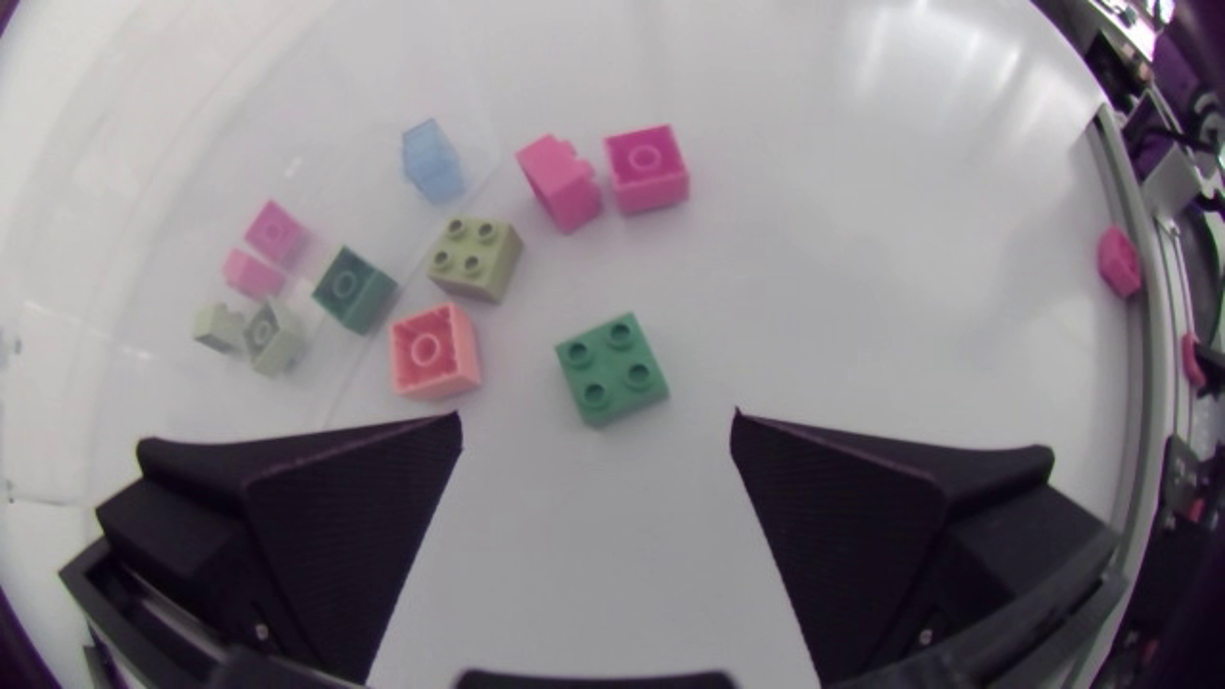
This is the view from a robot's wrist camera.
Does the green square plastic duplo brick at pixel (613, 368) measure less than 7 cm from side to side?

yep

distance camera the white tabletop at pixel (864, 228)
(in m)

The camera is 0.168 m from the white tabletop at pixel (864, 228).

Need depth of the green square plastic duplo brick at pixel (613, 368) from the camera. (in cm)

It's about 14.9 cm away.

